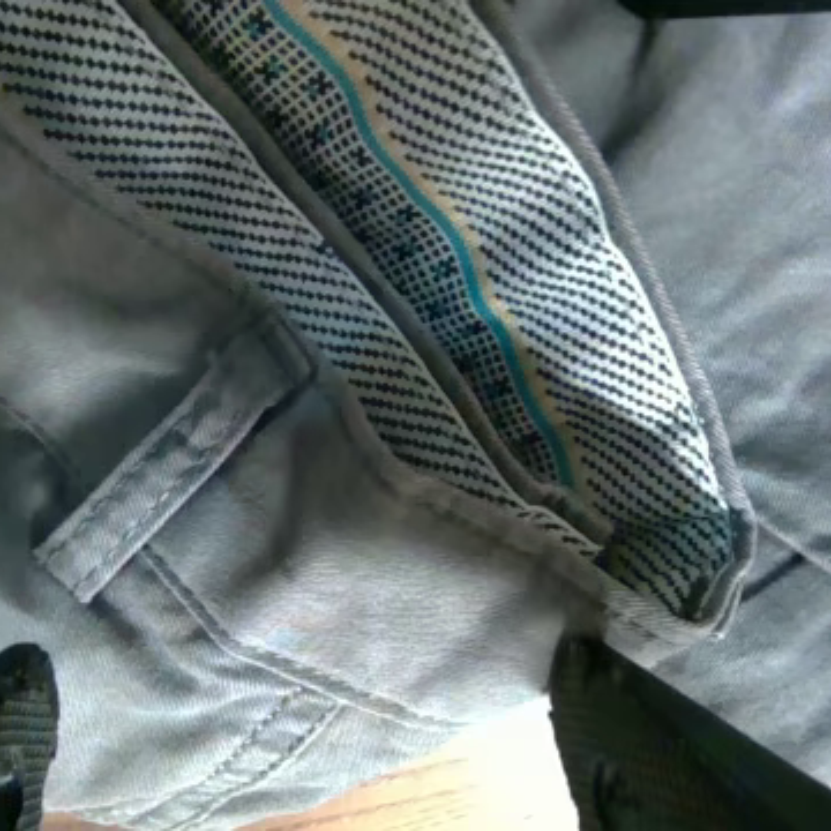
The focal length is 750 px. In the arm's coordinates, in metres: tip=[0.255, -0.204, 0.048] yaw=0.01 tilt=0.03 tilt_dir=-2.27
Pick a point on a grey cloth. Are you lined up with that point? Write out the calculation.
Grey cloth: pixel (818, 139)
Going straight down, the gripper lands at: (309, 524)
Offset right in the picture ≈ 0.080 m
Offset up in the picture ≈ 0.059 m
Picture right, in the arm's axes = (cos(yaw), sin(yaw)) = (cos(0.01), sin(0.01)) = (1.000, 0.010)
Picture up, in the arm's axes = (-sin(yaw), cos(yaw)) = (-0.010, 1.000)
Move = offset right × picture right + offset up × picture up = 0.080 × (1.000, 0.010) + 0.059 × (-0.010, 1.000) = (0.079, 0.060) m
New position = tip + move = (0.255, -0.204) + (0.079, 0.060) = (0.334, -0.144) m
Length of the move = √(0.079² + 0.060²) = 0.099 m
Lined up (within 0.02 m)? 0.099 ≥ 0.02, so no
